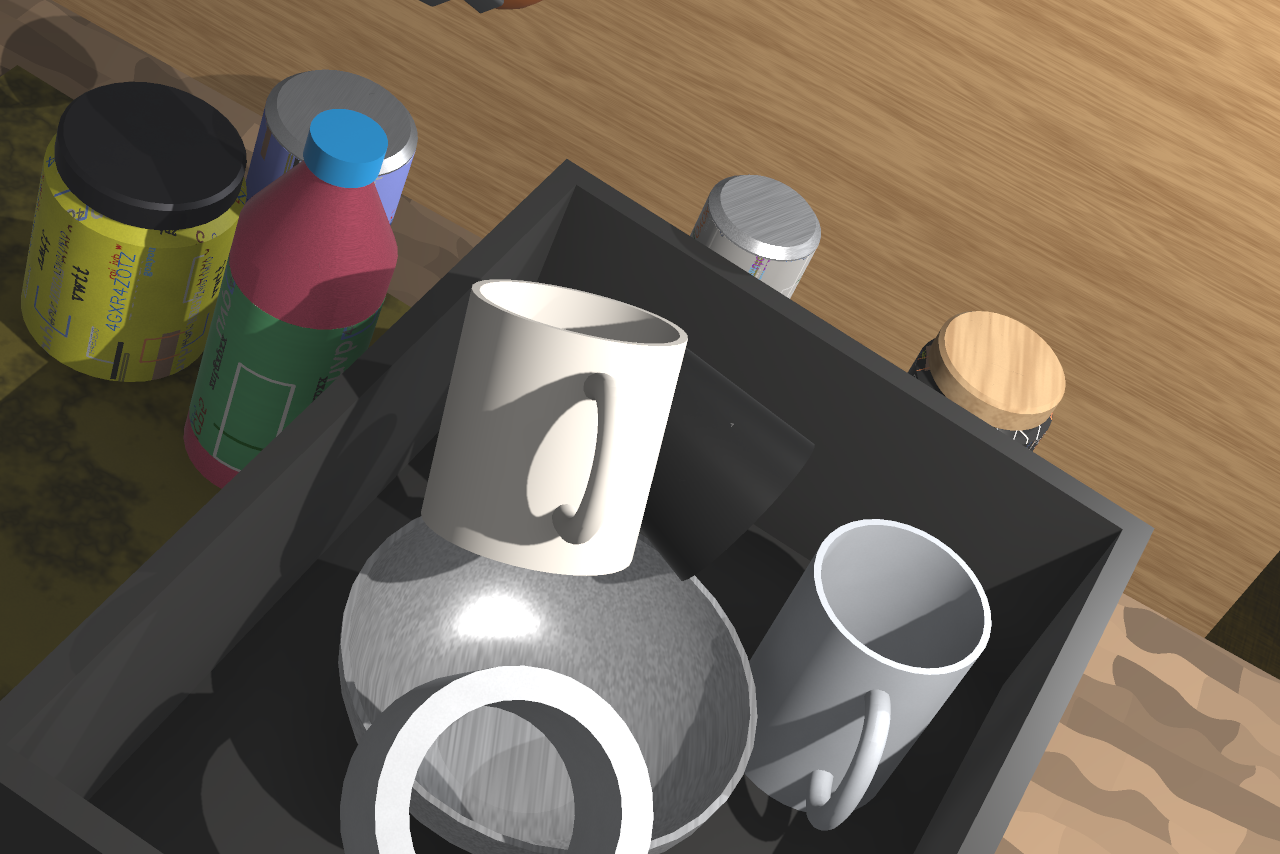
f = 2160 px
i need the depth for pixel column 358, row 478
Tell me briefly.
89 cm or so.
i need the depth for the bowl at column 569, row 630
Tell me briefly.
91 cm or so.
i need the depth for the mug at column 851, row 684
Tell me briefly.
85 cm or so.
i need the depth for pixel column 93, row 125
Tell me briefly.
88 cm or so.
i need the depth for the jar at column 132, row 231
Tell me briefly.
87 cm or so.
i need the depth for the bottle at column 294, row 295
Tell me briefly.
84 cm or so.
Depth estimate for pixel column 350, row 253, please. Tell me briefly.
Estimated at 83 cm.
Depth reading at pixel column 119, row 815? Tell me briefly.
The depth is 80 cm.
